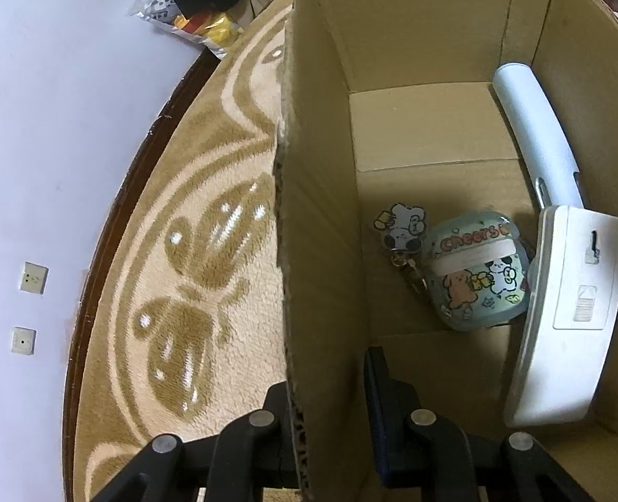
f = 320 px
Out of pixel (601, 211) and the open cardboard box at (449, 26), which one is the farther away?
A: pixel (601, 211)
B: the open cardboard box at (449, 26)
B
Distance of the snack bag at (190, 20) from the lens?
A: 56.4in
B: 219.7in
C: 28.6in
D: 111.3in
C
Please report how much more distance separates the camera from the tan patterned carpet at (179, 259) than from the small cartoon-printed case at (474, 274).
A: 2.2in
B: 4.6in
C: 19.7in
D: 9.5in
B
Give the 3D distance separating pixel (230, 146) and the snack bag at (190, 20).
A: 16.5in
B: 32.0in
B
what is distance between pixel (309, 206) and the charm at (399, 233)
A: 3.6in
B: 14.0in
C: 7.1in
A
